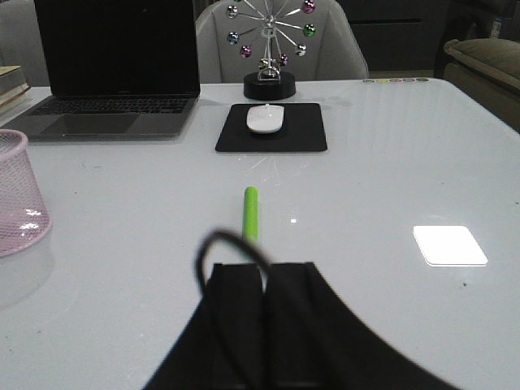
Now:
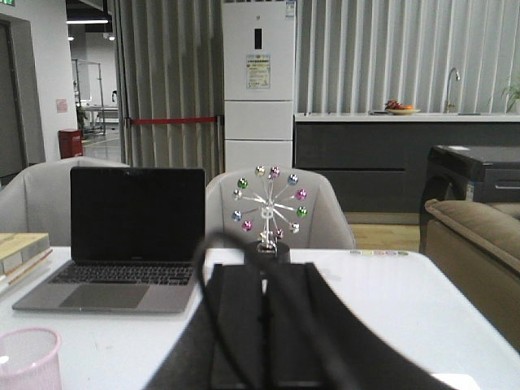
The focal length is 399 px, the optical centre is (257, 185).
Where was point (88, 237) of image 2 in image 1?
[66, 69]
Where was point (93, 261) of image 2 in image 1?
[76, 95]
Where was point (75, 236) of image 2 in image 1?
[51, 70]
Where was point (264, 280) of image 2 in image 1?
on the gripper
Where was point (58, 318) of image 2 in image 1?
[40, 145]
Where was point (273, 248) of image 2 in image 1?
[276, 75]
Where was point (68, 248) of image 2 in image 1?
[48, 86]
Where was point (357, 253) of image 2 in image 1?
[370, 81]
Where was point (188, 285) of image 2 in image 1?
[181, 113]
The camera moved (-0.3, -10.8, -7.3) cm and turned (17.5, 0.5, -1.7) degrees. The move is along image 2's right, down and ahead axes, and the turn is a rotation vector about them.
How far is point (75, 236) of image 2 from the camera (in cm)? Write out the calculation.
Match in image 1: (51, 70)
Lens distortion: small
With the camera's turn undone = (51, 70) rotated by (-17.5, -0.5, 1.7) degrees = (57, 189)
Disparity in y = 189 − 236 = -47 px
Pixels from centre = 189 − 185 = 4 px
Depth = (focal length × move down − pixels from centre × move ahead) / disparity = (399 × (-10.8) − 4 × (-7.3)) / (-47) = (-4309.2 − (-29.2)) / (-47) = -4280 / (-47) = 91.1 cm
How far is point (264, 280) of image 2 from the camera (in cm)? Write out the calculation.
Match in image 1: it moves with the camera, so can't triangulate
Estimated depth ≈ 11.1 cm
